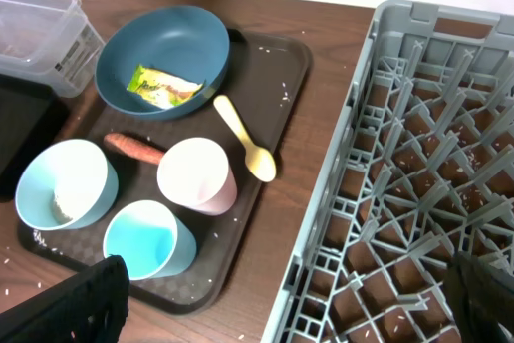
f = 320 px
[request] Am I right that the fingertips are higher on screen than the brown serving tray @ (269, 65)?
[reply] No.
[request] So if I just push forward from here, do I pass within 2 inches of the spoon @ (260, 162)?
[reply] No.
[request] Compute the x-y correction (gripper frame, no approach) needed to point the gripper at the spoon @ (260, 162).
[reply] Left: 1.1 inches, down: 3.7 inches.
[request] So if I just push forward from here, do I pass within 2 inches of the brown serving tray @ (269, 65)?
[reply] Yes.
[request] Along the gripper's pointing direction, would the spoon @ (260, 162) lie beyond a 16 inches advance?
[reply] No.
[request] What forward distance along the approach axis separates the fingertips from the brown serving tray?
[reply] Approximately 17.3 inches.
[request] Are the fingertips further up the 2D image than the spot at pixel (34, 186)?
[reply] No.
